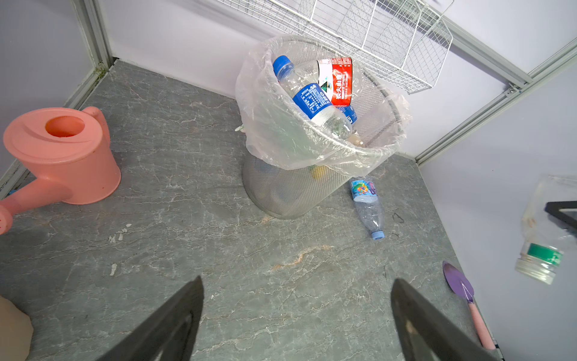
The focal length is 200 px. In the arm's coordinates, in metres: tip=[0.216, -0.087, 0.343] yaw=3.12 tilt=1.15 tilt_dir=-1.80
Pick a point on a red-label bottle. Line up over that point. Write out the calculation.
Red-label bottle: at (339, 81)
Going straight down, the gripper lands at: (208, 326)
Gap right in the image ≈ 0.118 m
Gap up in the image ≈ 0.334 m
Image right, in the arm's axes = (cos(yaw), sin(yaw)) = (cos(3.12), sin(3.12)) = (-1.000, 0.022)
Image up, in the arm's axes = (-sin(yaw), cos(yaw)) = (-0.022, -1.000)
Move = gap right · image right + gap up · image up = 0.118 · (-1.000, 0.022) + 0.334 · (-0.022, -1.000) = (-0.125, -0.331) m
New position = tip + move = (0.216, -0.087) + (-0.125, -0.331) = (0.091, -0.418) m
Length of the move = √((-0.125)² + (-0.331)²) = 0.354 m
Lined up to begin with (within 0.02 m)? 0.354 ≥ 0.02, so no
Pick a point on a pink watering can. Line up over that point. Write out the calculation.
Pink watering can: at (62, 156)
Going straight down, the gripper lands at: (208, 326)
Gap right in the image ≈ -0.239 m
Gap up in the image ≈ 0.168 m
Image right, in the arm's axes = (cos(yaw), sin(yaw)) = (cos(3.12), sin(3.12)) = (-1.000, 0.022)
Image up, in the arm's axes = (-sin(yaw), cos(yaw)) = (-0.022, -1.000)
Move = gap right · image right + gap up · image up = -0.239 · (-1.000, 0.022) + 0.168 · (-0.022, -1.000) = (0.235, -0.173) m
New position = tip + move = (0.216, -0.087) + (0.235, -0.173) = (0.451, -0.260) m
Length of the move = √(0.235² + (-0.173)²) = 0.292 m
Lined up to begin with (within 0.02 m)? 0.292 ≥ 0.02, so no
